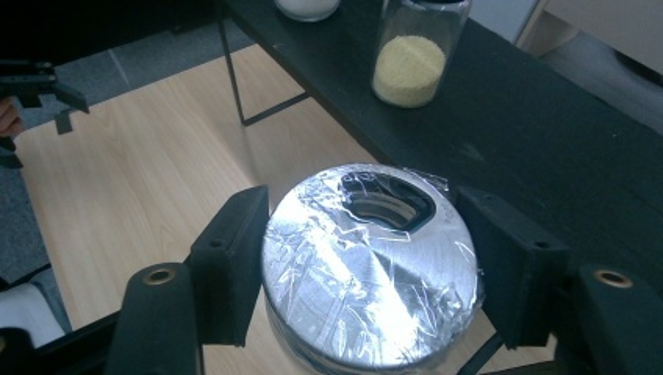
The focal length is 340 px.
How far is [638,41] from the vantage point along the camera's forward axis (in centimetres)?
122.0

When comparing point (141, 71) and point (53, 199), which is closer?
point (53, 199)

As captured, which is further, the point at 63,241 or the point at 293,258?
the point at 63,241

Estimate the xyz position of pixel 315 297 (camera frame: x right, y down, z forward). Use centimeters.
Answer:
(-0.4, 2.5, 7.7)

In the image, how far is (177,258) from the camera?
48.2cm

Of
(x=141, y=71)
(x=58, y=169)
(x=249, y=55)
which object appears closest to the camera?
(x=58, y=169)

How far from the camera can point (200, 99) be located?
0.67m

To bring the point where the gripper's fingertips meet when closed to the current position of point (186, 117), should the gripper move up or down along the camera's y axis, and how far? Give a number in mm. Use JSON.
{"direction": "up", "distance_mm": 138}

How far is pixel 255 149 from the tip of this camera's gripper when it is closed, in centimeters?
51.1

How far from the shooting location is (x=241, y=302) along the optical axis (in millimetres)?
77

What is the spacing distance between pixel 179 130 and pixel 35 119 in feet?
4.94

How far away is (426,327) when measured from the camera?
0.07 meters

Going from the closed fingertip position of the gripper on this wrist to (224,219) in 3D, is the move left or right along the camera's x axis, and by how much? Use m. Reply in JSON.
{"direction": "left", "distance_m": 0.035}

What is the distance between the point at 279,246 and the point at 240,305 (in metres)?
0.02

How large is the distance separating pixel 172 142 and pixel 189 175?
85 millimetres

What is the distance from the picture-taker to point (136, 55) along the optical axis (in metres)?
1.60

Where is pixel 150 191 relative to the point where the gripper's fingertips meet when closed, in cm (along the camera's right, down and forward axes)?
(-29.7, -0.2, 43.1)

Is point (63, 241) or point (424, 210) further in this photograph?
point (63, 241)

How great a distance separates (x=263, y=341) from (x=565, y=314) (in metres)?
0.41

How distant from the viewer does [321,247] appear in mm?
85

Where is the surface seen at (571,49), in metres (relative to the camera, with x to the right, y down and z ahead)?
(1.347, -0.780, 1.893)

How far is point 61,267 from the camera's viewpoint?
46.8 cm

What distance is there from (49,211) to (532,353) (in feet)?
2.33

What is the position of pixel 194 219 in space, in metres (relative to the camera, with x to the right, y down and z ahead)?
(-0.207, 0.048, 0.518)

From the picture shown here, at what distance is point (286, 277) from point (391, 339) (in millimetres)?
27

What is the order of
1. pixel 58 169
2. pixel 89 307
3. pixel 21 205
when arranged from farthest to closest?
pixel 21 205, pixel 58 169, pixel 89 307

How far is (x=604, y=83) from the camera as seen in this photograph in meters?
1.74
